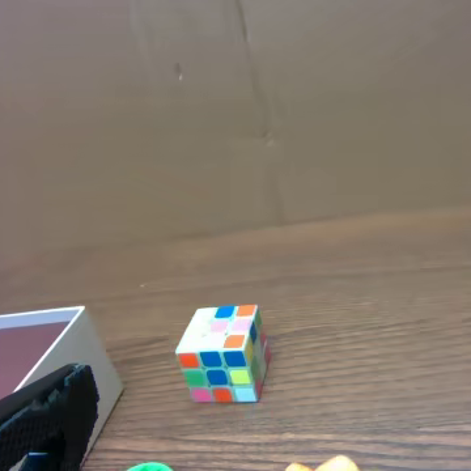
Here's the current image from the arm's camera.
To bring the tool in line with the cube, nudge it left.
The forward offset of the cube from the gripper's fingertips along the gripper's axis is 18 cm.
